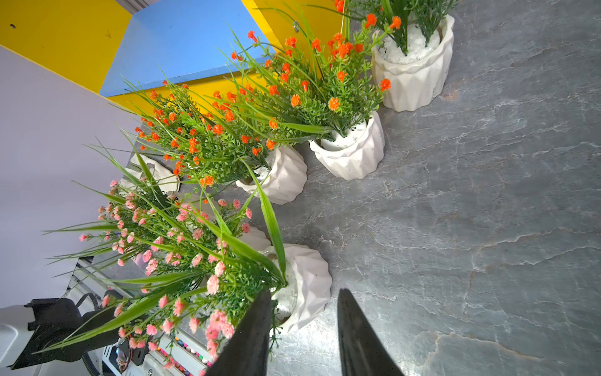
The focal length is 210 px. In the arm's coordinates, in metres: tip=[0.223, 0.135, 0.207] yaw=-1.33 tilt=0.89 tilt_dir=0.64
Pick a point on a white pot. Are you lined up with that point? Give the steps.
White pot: pixel (351, 162)
Going straight down, the gripper lands at: (371, 277)
Offset right in the image ≈ -0.002 m
Offset up in the image ≈ 0.120 m
Image right, in the arm's axes = (cos(yaw), sin(yaw)) = (cos(-1.33), sin(-1.33)) = (0.238, -0.971)
Image up, in the arm's axes = (-sin(yaw), cos(yaw)) = (0.971, 0.238)
Move = offset right × image right + offset up × image up = -0.002 × (0.238, -0.971) + 0.120 × (0.971, 0.238) = (0.116, 0.031) m
Goal = tip + move = (0.223, 0.135) + (0.116, 0.031) = (0.339, 0.166) m
Distance to move = √(0.116² + 0.031²) = 0.120 m
Lined up (within 0.02 m)? 0.120 ≥ 0.02, so no
